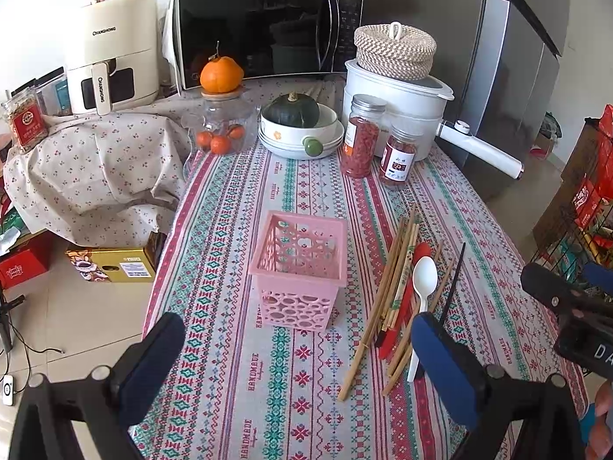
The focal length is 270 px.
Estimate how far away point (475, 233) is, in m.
0.399
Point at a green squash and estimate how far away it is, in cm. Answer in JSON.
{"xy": [294, 110], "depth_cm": 45.4}
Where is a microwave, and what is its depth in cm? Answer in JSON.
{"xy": [280, 26], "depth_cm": 46.0}
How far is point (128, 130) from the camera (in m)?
0.467
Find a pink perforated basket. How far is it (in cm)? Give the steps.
Location: (299, 258)
Edge pixels: (291, 327), (305, 215)
Apparent size = √((305 - 291)² + (327 - 215)²) = 113 px
Actual size ≈ 11.6 cm
Depth = focal length × actual size / apparent size = 270 × 11.6 / 113 = 27.7 cm
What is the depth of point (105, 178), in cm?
48.7
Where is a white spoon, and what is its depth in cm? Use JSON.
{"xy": [425, 278], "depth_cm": 31.1}
